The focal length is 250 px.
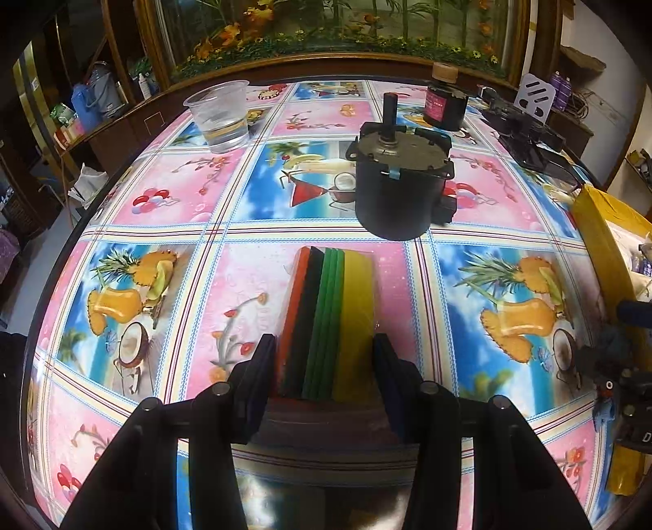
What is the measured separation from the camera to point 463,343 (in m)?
0.125

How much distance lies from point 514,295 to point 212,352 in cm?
20.1

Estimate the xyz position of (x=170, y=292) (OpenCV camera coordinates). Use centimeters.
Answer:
(-11.0, 1.3, 15.5)

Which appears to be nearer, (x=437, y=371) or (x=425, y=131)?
(x=437, y=371)

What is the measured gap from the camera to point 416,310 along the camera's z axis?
0.456 feet

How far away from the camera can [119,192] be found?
21.8cm

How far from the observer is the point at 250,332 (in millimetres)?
138

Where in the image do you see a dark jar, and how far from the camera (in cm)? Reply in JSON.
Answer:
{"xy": [443, 102], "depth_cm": 23.8}

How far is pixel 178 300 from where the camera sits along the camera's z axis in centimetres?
15.1

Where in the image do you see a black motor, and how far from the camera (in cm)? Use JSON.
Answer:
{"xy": [401, 186], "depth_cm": 12.8}

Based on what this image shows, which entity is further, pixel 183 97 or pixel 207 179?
pixel 183 97

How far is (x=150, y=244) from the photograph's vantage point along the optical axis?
0.591ft

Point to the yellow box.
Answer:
(602, 244)

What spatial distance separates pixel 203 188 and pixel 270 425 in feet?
0.713

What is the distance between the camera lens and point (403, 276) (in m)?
0.152

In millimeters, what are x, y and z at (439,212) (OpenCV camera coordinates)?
(79, -43, 157)

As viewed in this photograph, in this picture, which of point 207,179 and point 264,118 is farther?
point 264,118

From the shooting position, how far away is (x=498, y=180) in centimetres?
20.6

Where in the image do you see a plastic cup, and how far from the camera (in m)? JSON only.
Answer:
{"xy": [220, 118], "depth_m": 0.222}

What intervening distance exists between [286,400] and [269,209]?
0.141 m

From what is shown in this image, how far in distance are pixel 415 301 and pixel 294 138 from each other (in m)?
0.227
